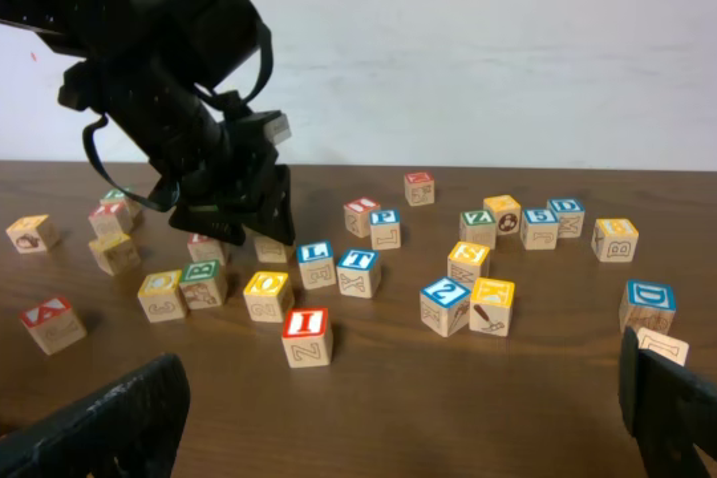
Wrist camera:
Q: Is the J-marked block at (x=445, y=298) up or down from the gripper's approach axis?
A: down
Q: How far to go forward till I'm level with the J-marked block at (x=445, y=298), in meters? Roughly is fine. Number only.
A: 0.20
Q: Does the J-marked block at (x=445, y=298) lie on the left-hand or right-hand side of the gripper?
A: right
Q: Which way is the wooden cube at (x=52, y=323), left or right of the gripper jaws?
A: left
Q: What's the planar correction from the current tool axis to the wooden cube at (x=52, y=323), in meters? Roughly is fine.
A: 0.27 to the left, 0.13 down
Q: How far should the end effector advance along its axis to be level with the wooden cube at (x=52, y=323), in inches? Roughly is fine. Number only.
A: 8
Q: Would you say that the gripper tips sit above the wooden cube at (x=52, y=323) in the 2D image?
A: no
